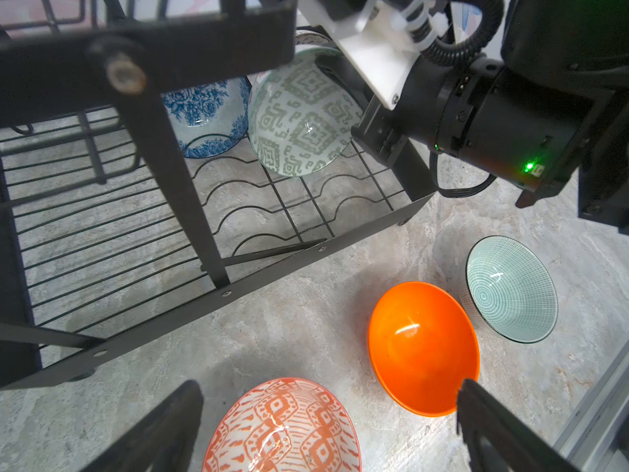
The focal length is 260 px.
The surface at <442, 285> has a depth from the camera of 33.2 centimeters.
From the lens, the grey-green patterned bowl at <301, 118> is about 28.5 centimeters away.
The distance from the camera to the orange-white bowl at <282, 429> comes out to 24.2 centimeters.
Relative to the camera, the surface at <228, 295> sits at a depth of 24.1 centimeters.
The surface at <100, 297> sits 27.0 centimeters from the camera.
